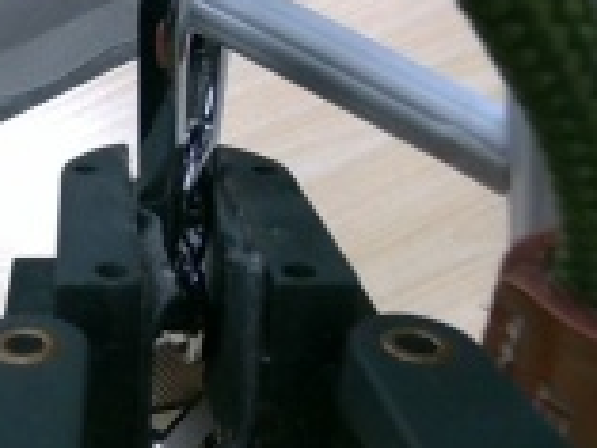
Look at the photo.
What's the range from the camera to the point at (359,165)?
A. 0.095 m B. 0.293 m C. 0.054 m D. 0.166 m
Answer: B. 0.293 m
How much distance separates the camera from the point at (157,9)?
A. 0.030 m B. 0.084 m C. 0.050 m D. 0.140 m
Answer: B. 0.084 m
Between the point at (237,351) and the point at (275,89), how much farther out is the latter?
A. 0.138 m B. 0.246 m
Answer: B. 0.246 m
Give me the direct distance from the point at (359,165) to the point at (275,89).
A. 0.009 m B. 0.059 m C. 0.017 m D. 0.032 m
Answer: B. 0.059 m
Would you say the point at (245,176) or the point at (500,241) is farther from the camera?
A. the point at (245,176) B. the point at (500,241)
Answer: B. the point at (500,241)
